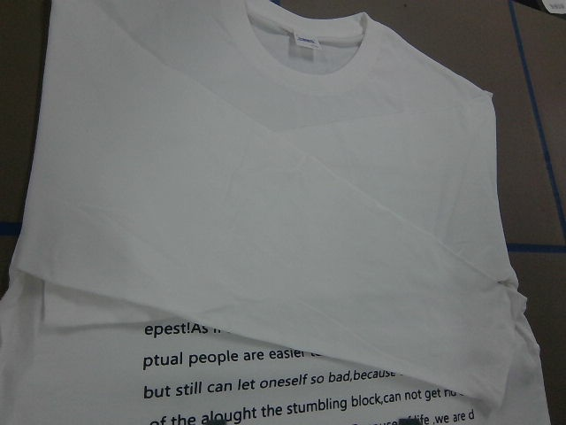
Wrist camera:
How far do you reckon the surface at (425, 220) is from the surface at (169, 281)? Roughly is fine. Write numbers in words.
Twenty-eight centimetres
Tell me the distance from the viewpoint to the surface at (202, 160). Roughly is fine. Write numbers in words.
Thirty-seven centimetres
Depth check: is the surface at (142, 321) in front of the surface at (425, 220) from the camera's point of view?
Yes
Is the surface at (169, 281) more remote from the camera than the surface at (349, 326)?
No
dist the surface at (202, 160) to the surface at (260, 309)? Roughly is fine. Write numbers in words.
Fourteen centimetres
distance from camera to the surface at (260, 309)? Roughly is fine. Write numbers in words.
Thirty-five centimetres
